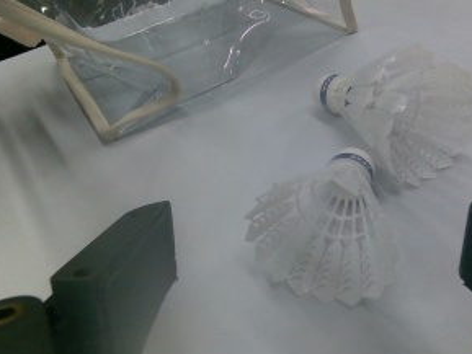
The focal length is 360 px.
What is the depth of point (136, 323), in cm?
7.3
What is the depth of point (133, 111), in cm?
27.2
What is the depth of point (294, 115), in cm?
25.9
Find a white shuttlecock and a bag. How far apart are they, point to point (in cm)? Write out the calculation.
White shuttlecock: at (414, 134), depth ~ 21.7 cm
Bag: at (167, 33), depth ~ 39.8 cm
Offset across the image ~ 25.6 cm
Depth offset = 39.8 - 21.7 = 18.1 cm
Straight-line distance = sqrt(offset across the image**2 + depth offset**2) = sqrt(25.6**2 + 18.1**2) = 31.4 cm
